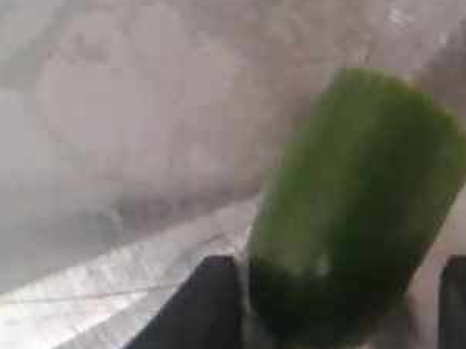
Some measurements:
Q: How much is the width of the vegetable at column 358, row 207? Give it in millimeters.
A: About 27 mm, judging by the image.
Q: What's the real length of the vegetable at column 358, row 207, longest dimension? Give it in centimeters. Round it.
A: About 4 cm.
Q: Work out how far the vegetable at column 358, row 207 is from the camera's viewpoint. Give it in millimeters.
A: The vegetable at column 358, row 207 sits about 114 mm away.
